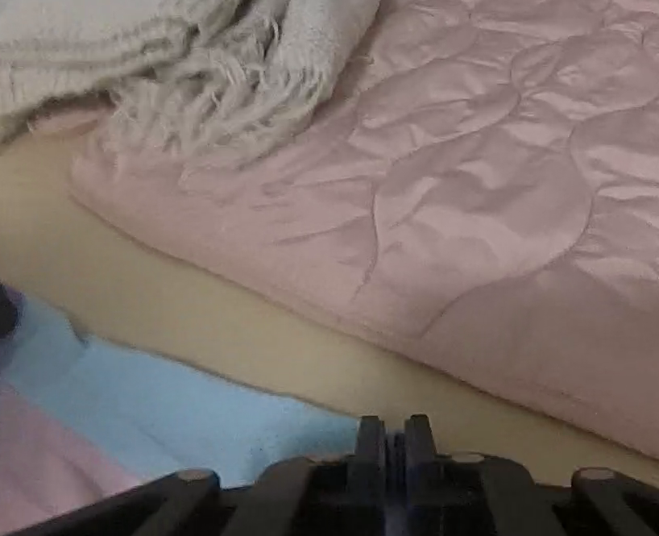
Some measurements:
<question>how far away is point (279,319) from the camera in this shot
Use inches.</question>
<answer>Approximately 8.5 in.</answer>
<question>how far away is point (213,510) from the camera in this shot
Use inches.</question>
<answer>Approximately 3.4 in.</answer>
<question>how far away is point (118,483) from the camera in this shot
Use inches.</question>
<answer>Approximately 7.0 in.</answer>
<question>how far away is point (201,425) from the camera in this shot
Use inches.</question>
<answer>Approximately 7.1 in.</answer>
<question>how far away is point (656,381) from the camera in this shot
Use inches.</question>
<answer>Approximately 6.1 in.</answer>
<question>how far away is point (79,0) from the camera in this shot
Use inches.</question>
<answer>Approximately 13.2 in.</answer>
